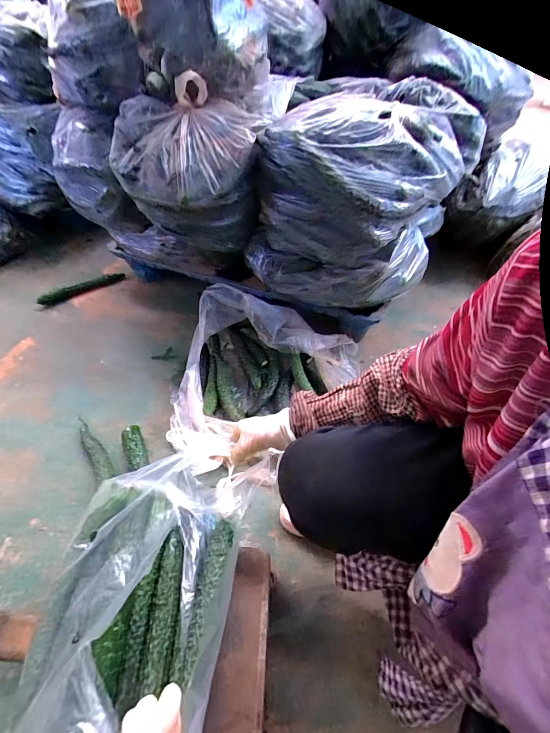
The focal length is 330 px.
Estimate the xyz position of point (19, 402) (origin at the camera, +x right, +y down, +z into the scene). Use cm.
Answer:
(-73.6, 10.3, 95.1)

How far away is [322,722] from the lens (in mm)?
540

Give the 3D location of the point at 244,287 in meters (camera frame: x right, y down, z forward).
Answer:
(-0.099, -0.257, 1.071)

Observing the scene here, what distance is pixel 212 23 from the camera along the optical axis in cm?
65.3

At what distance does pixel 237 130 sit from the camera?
2.433 ft

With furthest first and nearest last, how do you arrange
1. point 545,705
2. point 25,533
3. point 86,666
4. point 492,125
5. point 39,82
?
1. point 39,82
2. point 492,125
3. point 25,533
4. point 86,666
5. point 545,705

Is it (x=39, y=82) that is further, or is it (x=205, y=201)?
(x=39, y=82)

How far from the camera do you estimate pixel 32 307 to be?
1.259m

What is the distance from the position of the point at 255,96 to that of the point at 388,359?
778mm

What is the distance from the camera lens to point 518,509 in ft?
0.756

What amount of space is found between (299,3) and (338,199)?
682 millimetres

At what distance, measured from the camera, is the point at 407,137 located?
26.33 inches

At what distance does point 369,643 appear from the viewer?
592 mm

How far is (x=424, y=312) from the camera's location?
1.223 metres

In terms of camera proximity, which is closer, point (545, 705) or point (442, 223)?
point (545, 705)

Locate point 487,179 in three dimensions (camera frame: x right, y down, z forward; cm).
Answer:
(76.9, -67.8, 119.3)

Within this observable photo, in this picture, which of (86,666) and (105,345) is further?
(105,345)

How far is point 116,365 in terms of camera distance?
3.443ft

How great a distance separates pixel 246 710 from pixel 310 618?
0.186 meters

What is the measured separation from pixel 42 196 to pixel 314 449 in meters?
1.729

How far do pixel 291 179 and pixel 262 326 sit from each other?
368 millimetres

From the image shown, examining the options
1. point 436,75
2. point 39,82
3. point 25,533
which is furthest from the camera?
point 39,82

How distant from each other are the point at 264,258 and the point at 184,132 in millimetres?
338
